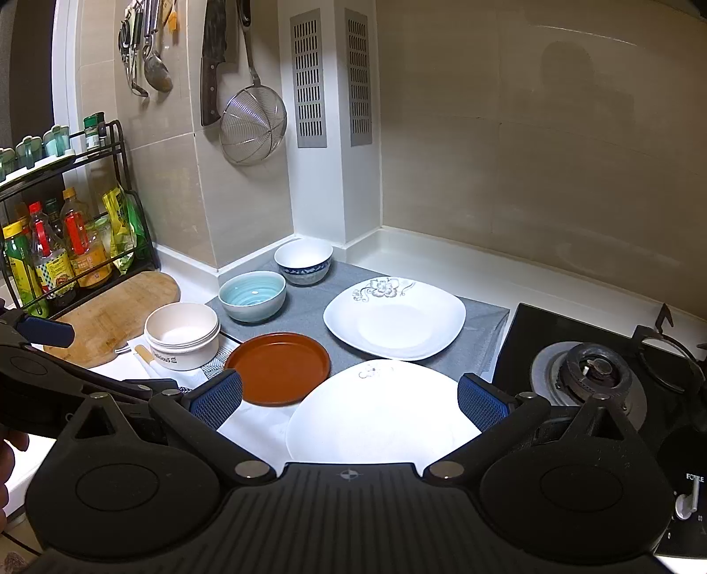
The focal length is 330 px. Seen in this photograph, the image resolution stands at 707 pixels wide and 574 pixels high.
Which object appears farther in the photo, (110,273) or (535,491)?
(110,273)

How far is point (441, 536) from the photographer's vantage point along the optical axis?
3.9 centimetres

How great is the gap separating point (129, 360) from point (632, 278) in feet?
3.161

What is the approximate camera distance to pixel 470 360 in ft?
1.439

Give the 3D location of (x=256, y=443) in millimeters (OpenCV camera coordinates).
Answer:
(-104, 171, 339)

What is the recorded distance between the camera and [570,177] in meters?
0.496

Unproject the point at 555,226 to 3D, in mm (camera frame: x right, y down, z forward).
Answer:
(416, -133, 560)

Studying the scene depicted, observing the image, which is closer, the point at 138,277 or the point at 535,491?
the point at 535,491

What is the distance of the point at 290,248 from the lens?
69.8 cm

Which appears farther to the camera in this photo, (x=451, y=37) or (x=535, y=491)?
(x=451, y=37)

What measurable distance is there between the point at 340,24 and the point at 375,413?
0.675 m

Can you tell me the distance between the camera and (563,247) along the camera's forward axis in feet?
1.858

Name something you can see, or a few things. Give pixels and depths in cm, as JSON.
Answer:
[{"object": "gas burner", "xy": [592, 371], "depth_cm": 34.7}, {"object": "brown plate", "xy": [279, 369], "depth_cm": 44.7}]

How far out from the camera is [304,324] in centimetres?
54.9

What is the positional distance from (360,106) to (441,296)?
1.387 feet

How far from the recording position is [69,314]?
57.0 cm

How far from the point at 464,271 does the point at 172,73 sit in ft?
2.427

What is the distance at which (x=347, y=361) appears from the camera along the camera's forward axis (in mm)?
468
